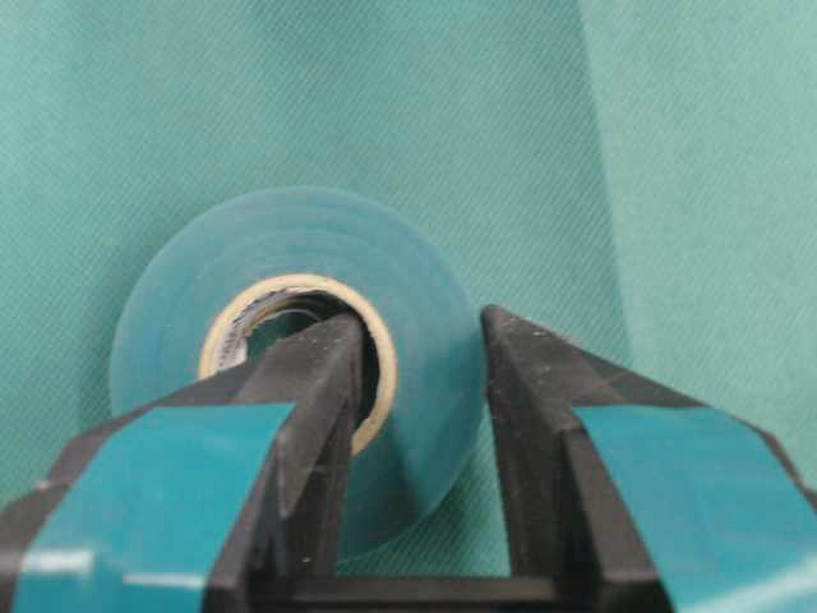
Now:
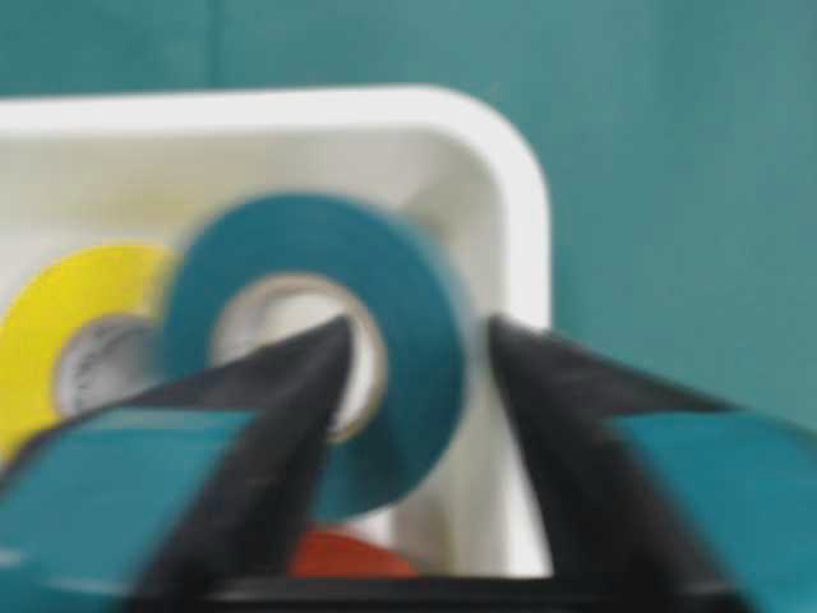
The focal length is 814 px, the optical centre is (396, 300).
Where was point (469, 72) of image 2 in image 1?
out of view
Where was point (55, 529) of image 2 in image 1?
moved
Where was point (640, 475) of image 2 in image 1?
on the gripper
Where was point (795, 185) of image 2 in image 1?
[247, 150]
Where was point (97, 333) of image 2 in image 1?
out of view
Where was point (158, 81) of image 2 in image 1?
out of view
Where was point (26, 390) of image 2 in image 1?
out of view
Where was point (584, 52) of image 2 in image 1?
out of view
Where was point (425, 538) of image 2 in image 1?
out of view
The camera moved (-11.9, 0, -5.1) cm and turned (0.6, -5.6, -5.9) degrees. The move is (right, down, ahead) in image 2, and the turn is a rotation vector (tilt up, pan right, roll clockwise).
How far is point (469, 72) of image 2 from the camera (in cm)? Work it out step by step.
Match in image 1: out of view, so can't triangulate
Depth by eye ≈ 23.0 cm
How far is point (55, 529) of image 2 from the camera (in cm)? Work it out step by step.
Match in image 1: it moved, so can't triangulate
Depth by eye ≈ 9.1 cm
